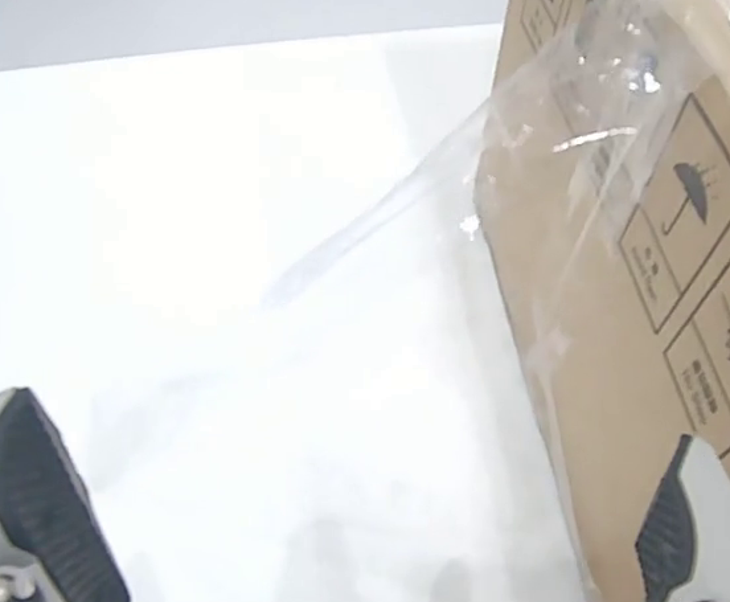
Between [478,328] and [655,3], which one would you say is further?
[478,328]

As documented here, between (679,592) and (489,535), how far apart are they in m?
0.153

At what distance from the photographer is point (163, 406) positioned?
0.269 meters

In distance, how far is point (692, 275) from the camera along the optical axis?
0.491 feet

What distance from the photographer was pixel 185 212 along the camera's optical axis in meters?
0.341

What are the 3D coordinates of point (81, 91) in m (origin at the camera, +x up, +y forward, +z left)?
(0.127, 0.404, 0.174)

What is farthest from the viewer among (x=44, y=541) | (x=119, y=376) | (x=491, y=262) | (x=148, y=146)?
(x=148, y=146)

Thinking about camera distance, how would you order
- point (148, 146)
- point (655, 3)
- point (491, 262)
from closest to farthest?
point (655, 3)
point (491, 262)
point (148, 146)

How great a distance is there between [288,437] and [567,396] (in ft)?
0.369

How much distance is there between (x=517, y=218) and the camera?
10.85 inches

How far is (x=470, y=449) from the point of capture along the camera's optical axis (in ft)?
0.843

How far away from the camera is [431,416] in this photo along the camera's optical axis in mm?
267

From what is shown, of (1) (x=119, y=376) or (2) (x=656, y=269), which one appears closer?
(2) (x=656, y=269)

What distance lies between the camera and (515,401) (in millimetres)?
271

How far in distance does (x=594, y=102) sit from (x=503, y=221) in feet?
0.330

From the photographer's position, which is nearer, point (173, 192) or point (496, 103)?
point (496, 103)

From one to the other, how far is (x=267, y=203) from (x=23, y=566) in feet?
0.926

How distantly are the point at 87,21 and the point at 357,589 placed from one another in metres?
1.823

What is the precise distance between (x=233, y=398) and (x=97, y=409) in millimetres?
59

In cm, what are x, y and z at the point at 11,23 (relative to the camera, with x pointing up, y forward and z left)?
(70.7, 169.5, 90.4)

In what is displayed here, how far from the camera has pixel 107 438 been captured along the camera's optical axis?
259 millimetres

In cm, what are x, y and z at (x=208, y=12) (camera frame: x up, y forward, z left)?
(73.0, 172.7, 40.1)

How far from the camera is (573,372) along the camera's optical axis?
8.74 inches
